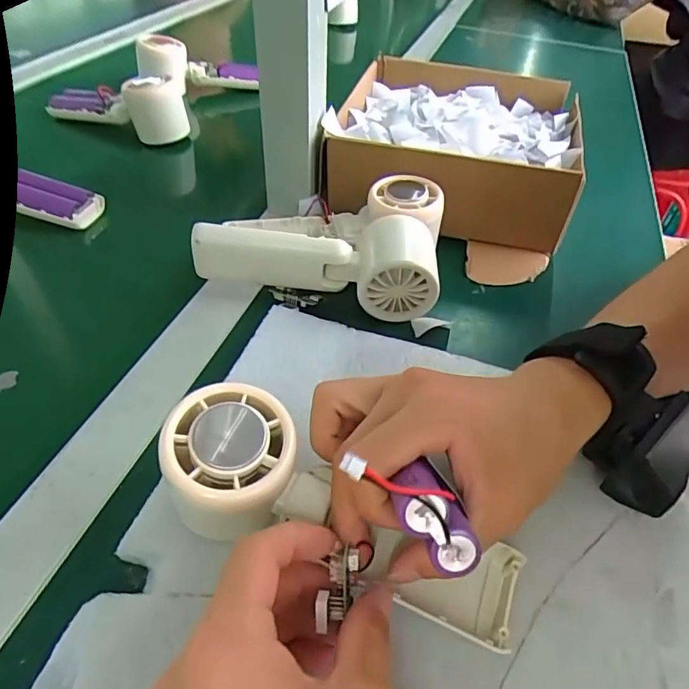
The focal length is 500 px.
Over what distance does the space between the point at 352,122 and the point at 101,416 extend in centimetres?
32.2

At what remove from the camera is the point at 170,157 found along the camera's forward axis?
54.7cm

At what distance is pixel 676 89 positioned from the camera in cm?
108.5

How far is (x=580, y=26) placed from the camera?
96.6 centimetres

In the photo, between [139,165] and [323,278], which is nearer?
[323,278]

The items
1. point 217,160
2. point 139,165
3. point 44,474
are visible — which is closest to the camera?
point 44,474

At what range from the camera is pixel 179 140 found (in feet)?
1.743

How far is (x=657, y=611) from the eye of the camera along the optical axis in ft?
0.725

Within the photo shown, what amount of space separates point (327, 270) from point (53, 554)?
0.736ft

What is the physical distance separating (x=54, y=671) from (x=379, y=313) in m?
0.255

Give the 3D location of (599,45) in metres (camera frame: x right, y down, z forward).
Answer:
(0.454, -0.532, 0.890)

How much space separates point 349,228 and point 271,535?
254 millimetres

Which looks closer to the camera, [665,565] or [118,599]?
[118,599]

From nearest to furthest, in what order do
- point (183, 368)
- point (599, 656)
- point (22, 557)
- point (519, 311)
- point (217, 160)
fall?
point (599, 656)
point (22, 557)
point (183, 368)
point (519, 311)
point (217, 160)

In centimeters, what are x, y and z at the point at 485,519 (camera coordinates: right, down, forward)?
(5.6, 6.9, 19.8)

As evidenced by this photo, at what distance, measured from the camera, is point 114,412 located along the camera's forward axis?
29.1cm

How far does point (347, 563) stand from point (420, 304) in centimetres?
19.0

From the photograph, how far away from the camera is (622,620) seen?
0.715 feet

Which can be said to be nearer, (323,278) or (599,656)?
(599,656)

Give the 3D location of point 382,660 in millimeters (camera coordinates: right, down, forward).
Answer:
(12, 102, 161)

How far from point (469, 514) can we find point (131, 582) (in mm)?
155

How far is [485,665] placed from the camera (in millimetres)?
206

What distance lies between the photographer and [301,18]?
1.069 ft
